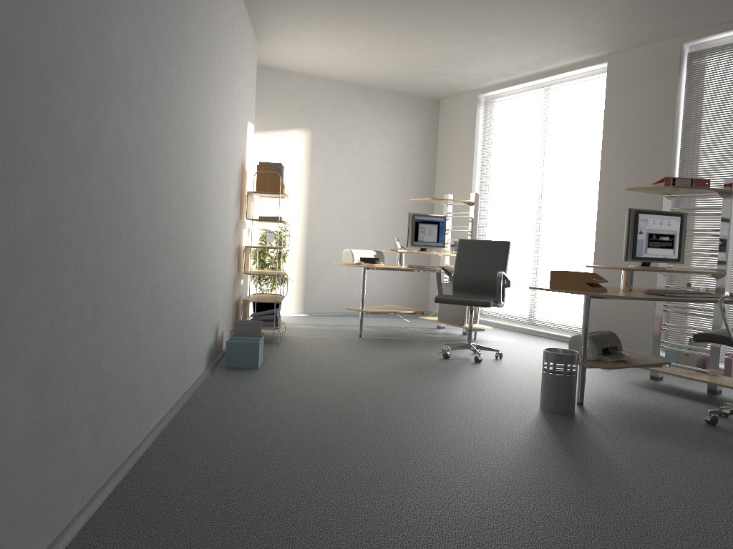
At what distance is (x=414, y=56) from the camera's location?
22.5ft

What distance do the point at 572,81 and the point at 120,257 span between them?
5.91 metres

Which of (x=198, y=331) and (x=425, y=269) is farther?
(x=425, y=269)

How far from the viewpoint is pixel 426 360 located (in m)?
5.35

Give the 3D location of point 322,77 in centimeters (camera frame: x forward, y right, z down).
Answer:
(792, -55, -246)

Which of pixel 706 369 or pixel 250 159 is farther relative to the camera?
pixel 250 159

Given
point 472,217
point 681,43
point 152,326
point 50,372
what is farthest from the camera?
point 472,217

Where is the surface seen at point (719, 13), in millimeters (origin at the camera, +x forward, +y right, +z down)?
(5195, 2885, -2141)

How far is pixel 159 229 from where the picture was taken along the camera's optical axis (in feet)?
9.84

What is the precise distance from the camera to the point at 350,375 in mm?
4612

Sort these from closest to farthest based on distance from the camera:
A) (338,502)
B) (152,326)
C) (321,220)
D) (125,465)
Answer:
(338,502)
(125,465)
(152,326)
(321,220)

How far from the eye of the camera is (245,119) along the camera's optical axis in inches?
235

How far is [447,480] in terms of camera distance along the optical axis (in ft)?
8.74

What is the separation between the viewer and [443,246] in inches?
276

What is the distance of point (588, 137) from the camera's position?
6891 mm

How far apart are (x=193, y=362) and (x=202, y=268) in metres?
0.61

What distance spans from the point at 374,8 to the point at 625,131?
9.03 feet

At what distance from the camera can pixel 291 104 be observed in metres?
7.74

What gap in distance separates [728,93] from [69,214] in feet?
18.2

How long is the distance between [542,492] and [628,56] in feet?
16.8

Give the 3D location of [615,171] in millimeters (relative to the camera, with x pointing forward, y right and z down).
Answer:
(6362, 2500, -1037)

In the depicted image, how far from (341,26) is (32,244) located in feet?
16.0

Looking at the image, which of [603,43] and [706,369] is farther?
[603,43]
